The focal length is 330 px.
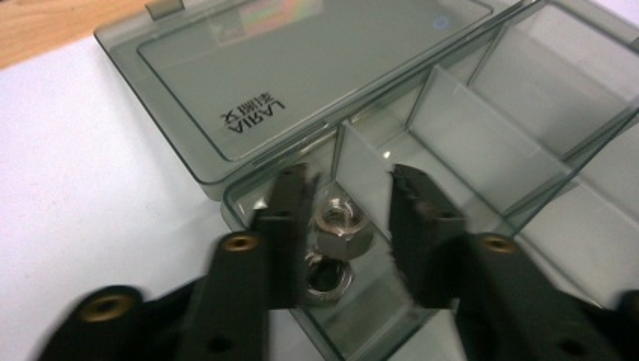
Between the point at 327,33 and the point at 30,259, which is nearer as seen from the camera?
the point at 30,259

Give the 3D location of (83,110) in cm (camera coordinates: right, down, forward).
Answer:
(-11.6, -3.5, 16.0)

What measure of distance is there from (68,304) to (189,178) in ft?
0.21

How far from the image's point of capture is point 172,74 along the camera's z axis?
0.543 feet

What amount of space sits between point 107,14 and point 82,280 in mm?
192

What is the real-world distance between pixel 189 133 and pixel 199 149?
0.039 ft

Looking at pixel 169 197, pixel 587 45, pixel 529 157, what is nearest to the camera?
pixel 529 157

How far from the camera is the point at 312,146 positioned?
122mm

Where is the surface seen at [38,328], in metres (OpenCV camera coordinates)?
(-0.100, 0.053, 0.116)

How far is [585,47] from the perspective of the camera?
0.537 feet

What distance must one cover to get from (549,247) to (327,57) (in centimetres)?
13.9

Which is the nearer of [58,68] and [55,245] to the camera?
[55,245]

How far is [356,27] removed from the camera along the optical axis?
0.19 meters

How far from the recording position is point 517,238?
5.57 inches

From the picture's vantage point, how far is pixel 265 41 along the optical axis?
184mm

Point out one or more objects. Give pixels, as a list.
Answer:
- steel nut [342,227]

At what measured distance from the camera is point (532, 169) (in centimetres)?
11.9

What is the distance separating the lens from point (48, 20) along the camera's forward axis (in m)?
0.22
